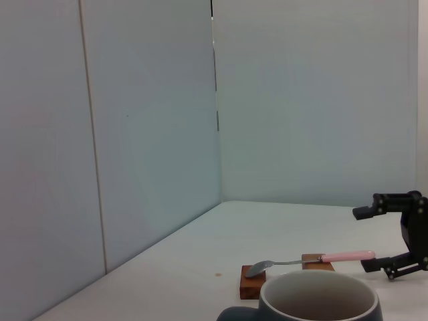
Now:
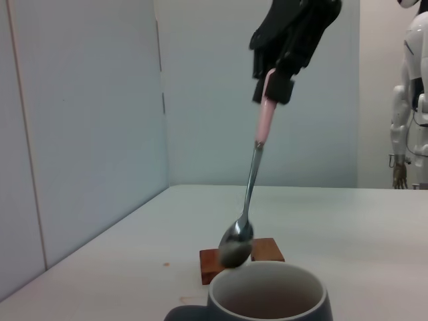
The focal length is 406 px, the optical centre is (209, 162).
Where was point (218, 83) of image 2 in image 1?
[271, 101]
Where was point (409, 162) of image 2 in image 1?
out of view
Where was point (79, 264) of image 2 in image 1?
[135, 270]
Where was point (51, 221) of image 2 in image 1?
[112, 228]
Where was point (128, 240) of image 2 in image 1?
[181, 250]
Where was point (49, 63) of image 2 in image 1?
[115, 83]
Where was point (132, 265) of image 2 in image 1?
[185, 273]
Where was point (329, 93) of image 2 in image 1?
[385, 111]
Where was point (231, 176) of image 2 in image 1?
[283, 194]
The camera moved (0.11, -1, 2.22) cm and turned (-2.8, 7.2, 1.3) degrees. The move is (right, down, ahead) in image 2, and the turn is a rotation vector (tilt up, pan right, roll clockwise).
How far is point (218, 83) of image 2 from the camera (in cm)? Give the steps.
Match in image 1: (271, 101)
Lens distortion: small
Corrected for the turn = (271, 101) rotated by (2.8, -7.2, -1.3) degrees = (218, 80)
Disparity in y = 80 - 83 = -3 px, too small to triangulate
Depth by eye ≈ 97.4 cm
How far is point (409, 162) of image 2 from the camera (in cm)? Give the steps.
Match in image 1: out of view, so can't triangulate
Depth by eye ≈ 282.7 cm
